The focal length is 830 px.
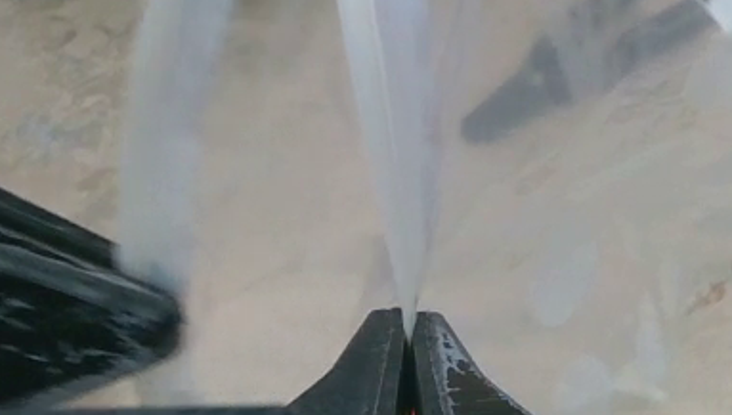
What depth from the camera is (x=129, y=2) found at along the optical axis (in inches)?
22.18

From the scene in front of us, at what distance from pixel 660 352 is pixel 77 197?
0.34 meters

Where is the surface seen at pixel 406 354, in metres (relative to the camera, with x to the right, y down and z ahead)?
(0.006, 0.020, 0.119)

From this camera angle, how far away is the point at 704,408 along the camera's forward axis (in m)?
0.36

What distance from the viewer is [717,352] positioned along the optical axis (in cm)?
36.2

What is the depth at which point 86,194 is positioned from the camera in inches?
20.09

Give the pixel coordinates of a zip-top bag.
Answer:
(553,79)

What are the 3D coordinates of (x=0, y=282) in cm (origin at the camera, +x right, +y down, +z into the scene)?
(-5.8, 1.2, 13.8)

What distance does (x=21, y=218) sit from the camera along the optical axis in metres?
0.14

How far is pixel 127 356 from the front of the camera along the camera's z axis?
0.523 ft

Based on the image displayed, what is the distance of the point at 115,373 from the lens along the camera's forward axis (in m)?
0.16

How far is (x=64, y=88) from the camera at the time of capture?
0.55 metres
